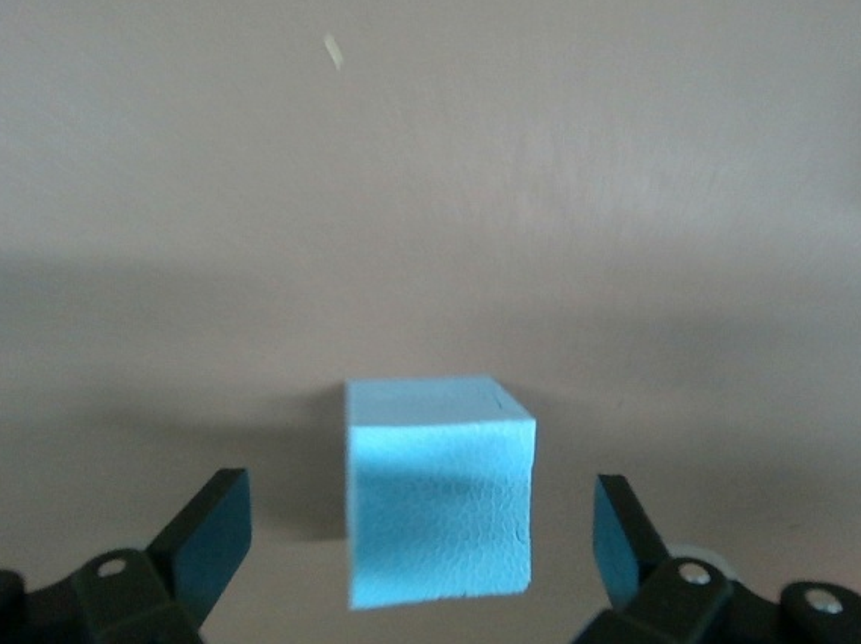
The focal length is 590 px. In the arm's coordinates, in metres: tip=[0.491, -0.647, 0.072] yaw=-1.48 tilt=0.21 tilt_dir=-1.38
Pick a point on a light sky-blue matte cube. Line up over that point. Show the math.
Light sky-blue matte cube: at (441, 489)
Spot straight below the gripper: (420, 500)
Gap right in the picture ≈ 0.005 m
Gap up in the picture ≈ 0.003 m
Picture right, in the arm's axes = (cos(yaw), sin(yaw)) = (cos(-1.48), sin(-1.48)) = (0.091, -0.996)
Picture up, in the arm's axes = (-sin(yaw), cos(yaw)) = (0.996, 0.091)
Move = gap right × picture right + gap up × picture up = 0.005 × (0.091, -0.996) + 0.003 × (0.996, 0.091) = (0.003, -0.005) m
New position = tip + move = (0.491, -0.647) + (0.003, -0.005) = (0.494, -0.652) m
Distance to move = √(0.003² + (-0.005)²) = 0.006 m
Lined up to begin with (within 0.02 m)? 0.006 < 0.02, so yes
